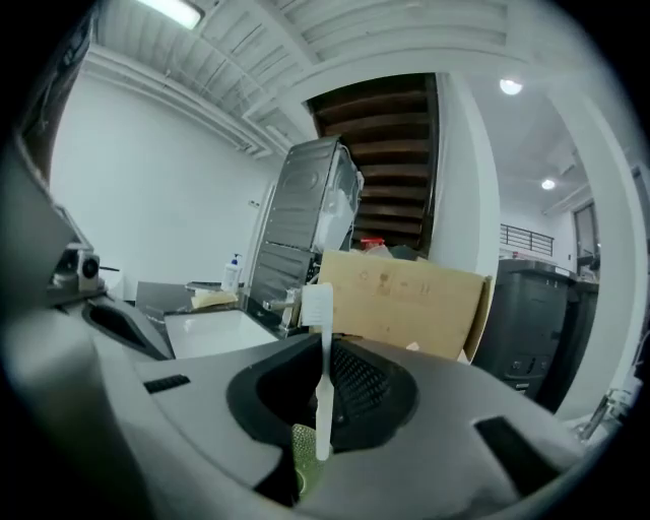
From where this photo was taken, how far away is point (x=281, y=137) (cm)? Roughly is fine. 172
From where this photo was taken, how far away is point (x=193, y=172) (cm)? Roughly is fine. 151
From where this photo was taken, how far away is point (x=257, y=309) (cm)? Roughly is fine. 61
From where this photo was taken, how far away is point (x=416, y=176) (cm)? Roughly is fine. 137
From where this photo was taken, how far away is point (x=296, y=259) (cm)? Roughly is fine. 92
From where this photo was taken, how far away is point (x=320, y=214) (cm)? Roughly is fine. 88
